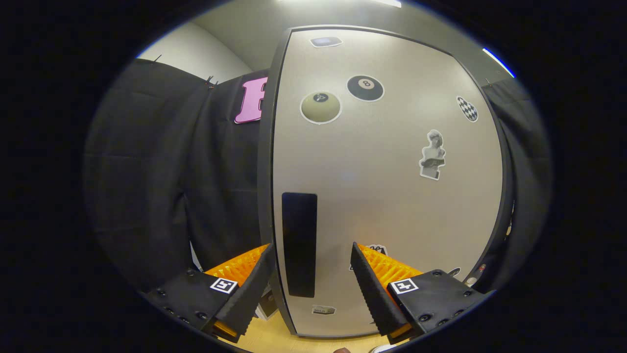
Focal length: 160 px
Question: Work out how far the dark vertical handle near <299, 243> is from the shoe cabinet door near <387, 196>.
Answer: 112 mm

Question: Given the surface at <208, 128> and the dark vertical handle near <299, 243>, return the one farther from the camera.
Answer: The surface at <208, 128>

Question: What distance is the shoe cabinet door near <387, 196> from the camera at?
Answer: 156 mm

Question: Give me the range from the camera to the surface at <210, 235>.
Answer: 731 mm

Question: Can you estimate how far the surface at <349, 230> is from the surface at <210, 235>?
Answer: 914 mm

